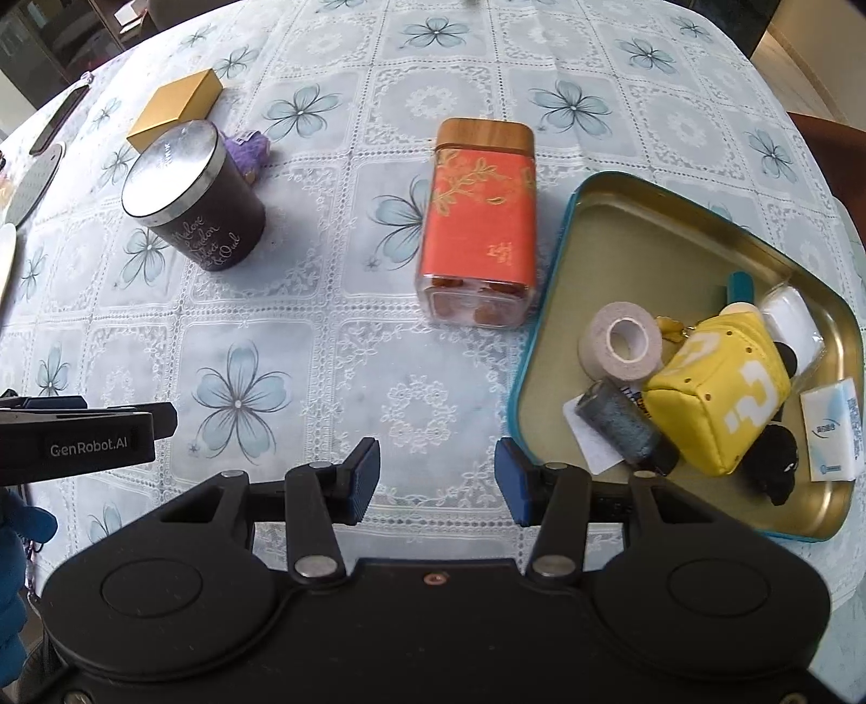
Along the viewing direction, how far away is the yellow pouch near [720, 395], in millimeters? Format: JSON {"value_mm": 167}
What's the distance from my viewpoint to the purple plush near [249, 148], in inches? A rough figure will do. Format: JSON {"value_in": 11}
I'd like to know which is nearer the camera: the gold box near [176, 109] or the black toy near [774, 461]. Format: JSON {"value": "black toy"}
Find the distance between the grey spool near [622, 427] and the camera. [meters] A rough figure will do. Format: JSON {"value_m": 0.21}
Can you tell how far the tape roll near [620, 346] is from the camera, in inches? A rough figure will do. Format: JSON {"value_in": 9}
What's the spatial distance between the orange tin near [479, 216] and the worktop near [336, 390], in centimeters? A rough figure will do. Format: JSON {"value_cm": 13}
